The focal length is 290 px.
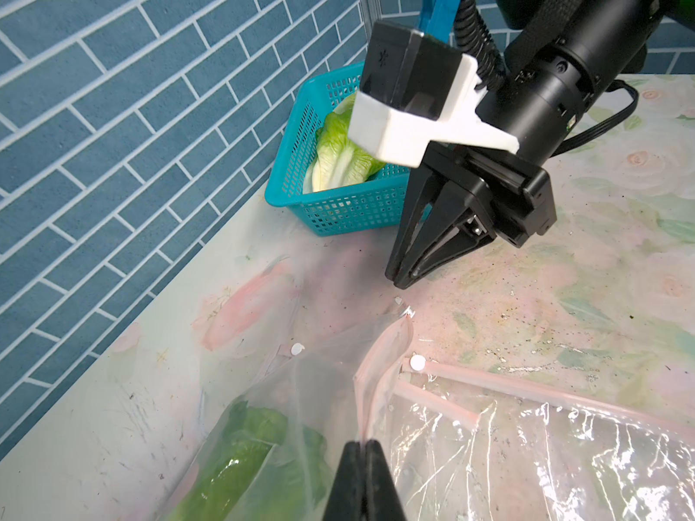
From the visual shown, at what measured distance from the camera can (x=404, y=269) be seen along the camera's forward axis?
0.685 ft

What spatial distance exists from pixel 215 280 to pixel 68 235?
7.43 inches

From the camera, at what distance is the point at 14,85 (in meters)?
0.35

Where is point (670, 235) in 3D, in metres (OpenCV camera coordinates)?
(0.376, -0.027, 0.322)

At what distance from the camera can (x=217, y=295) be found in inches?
18.85

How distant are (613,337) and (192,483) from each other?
18.66 inches

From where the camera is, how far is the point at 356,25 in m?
0.77

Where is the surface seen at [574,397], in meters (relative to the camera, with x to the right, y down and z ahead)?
(0.217, 0.123, 0.259)

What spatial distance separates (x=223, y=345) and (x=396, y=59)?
15.88 inches

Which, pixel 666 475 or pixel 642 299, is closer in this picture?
pixel 666 475

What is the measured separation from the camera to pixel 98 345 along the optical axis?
47.7 centimetres

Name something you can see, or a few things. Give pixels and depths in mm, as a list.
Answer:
- basket (351, 211): 417 mm

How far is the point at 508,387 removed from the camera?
0.928ft

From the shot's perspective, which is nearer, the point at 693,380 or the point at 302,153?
the point at 693,380

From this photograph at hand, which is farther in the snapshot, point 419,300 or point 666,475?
point 419,300

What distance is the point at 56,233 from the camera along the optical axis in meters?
0.41

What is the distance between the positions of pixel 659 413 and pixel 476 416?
6.12 inches

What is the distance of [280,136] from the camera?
2.146 ft
